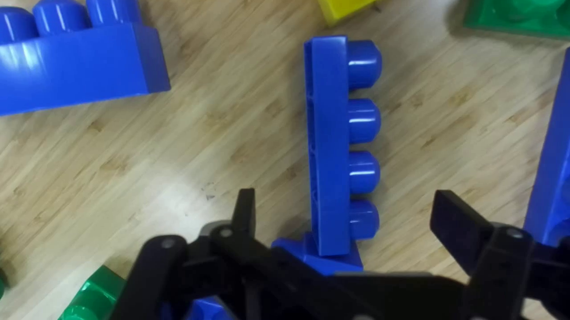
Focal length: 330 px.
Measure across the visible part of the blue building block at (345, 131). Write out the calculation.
Actual size ≈ 11.8 cm
Opposite edges: (342, 36), (349, 252)
Apparent size = √((349 − 342)² + (252 − 36)²) = 216 px
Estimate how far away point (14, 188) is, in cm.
23.1
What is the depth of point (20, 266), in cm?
24.9
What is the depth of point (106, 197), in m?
0.23
